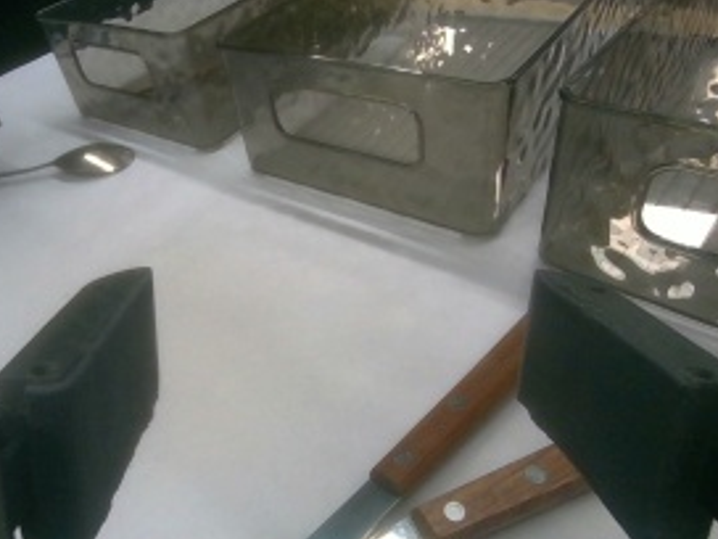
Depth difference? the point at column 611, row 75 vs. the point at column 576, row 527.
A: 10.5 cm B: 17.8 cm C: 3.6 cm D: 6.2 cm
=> D
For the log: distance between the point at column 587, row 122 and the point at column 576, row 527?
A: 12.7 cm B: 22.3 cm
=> A
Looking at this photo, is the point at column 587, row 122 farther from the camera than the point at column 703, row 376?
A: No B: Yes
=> B
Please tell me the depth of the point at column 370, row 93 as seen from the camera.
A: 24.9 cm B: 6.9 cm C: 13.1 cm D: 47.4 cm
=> A
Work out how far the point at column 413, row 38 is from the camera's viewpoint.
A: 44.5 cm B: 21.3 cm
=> A
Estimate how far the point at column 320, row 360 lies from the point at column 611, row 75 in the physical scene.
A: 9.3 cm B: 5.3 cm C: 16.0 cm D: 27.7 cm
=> C
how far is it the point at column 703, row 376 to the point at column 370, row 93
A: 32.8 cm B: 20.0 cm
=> B
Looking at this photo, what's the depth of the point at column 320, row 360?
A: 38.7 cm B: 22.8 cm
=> B
